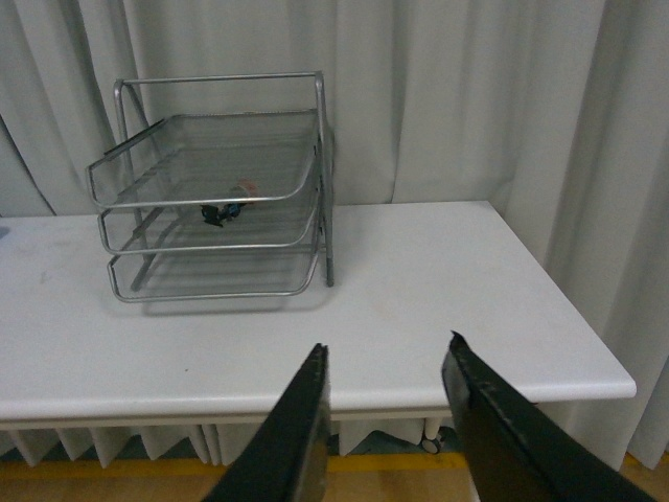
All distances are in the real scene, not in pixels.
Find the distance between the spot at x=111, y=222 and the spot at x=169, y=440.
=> Looks like 75.1cm.
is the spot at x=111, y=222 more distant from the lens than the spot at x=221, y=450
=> no
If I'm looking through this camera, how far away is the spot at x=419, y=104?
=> I'd say 67.9cm.
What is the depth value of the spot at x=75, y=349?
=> Depth: 49.2cm.
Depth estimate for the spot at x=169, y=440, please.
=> Looks like 106.5cm.
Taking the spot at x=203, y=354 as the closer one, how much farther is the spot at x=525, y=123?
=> The gap is 21.9cm.
